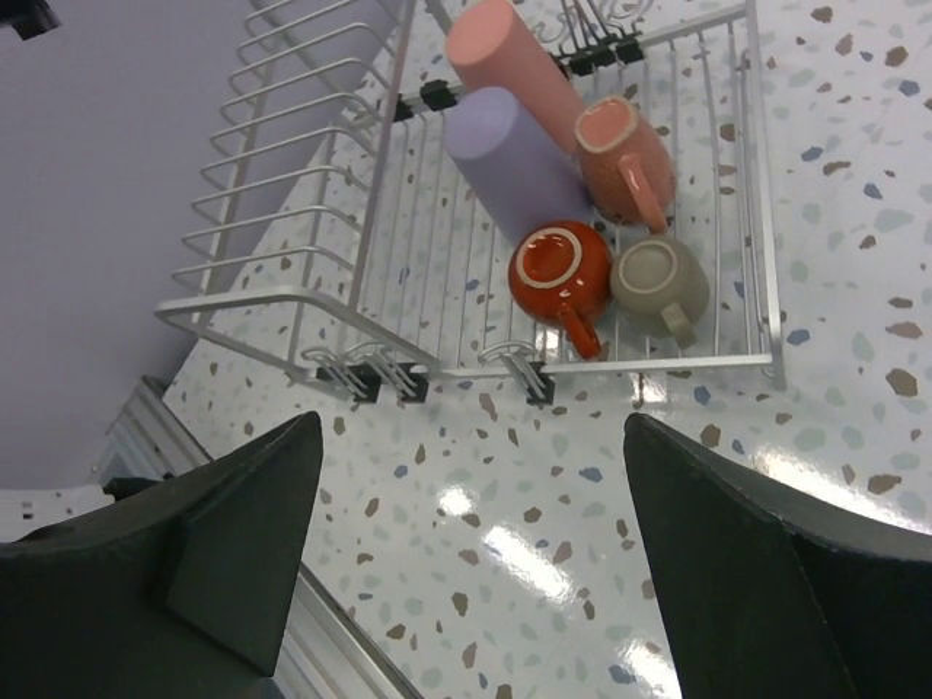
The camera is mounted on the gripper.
Horizontal centring requires the beige cup at 658,277 to move toward the left.
Sliding the pink cup at 492,51 over to the orange-red cup at 561,265 would move it in the image in this vertical direction: down.
If the pink cup at 492,51 were picked up and set down at the beige cup at 658,277, it would have traveled across the image to the right.
The pink cup at 492,51 is the target; the vertical direction the beige cup at 658,277 needs to travel in the image is up.
The move from the lavender tumbler at 529,185 to the orange-red cup at 561,265 in camera left/right, up/down and forward/back is 0.02 meters to the right, 0.06 meters down and 0.01 meters back.
